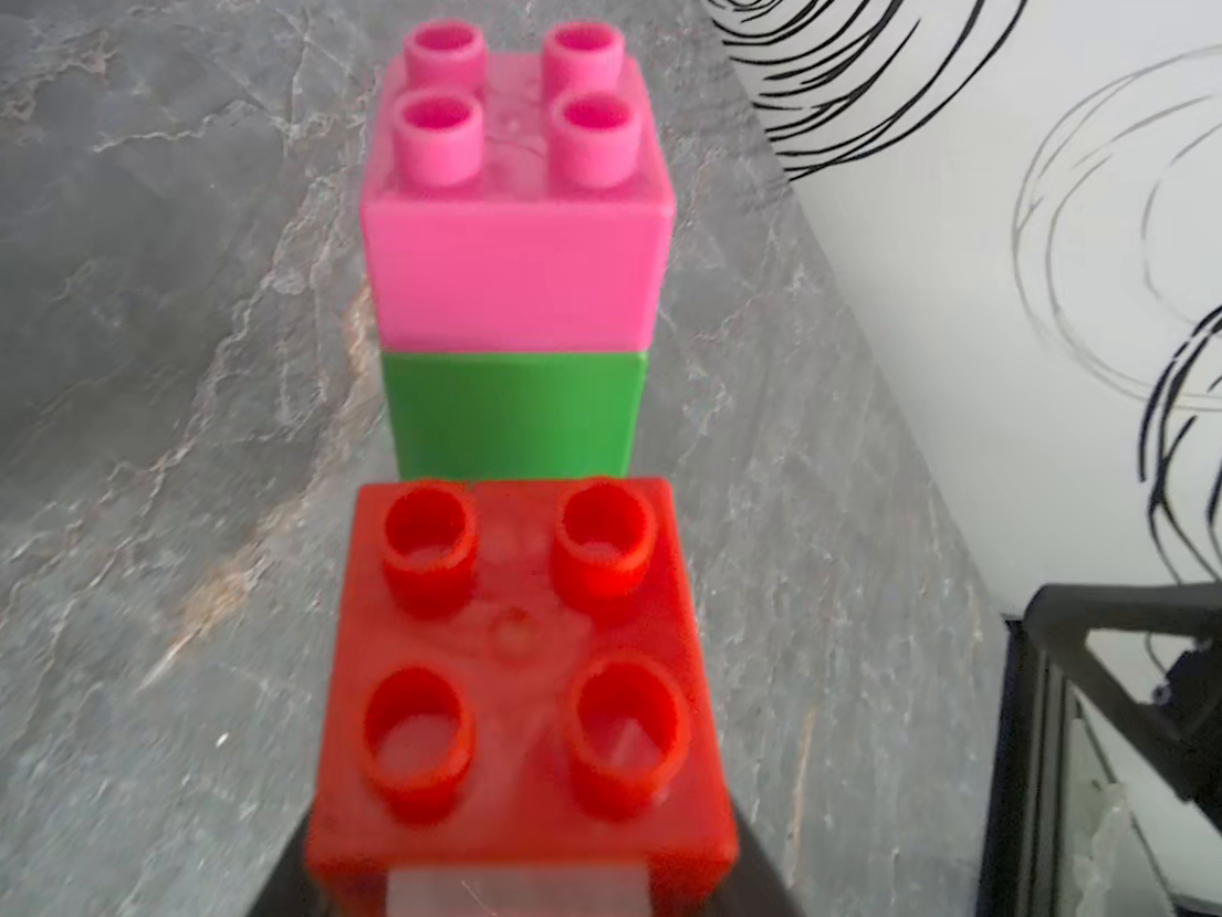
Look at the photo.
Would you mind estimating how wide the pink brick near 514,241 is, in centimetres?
3.0
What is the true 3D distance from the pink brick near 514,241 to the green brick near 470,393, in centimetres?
2.1
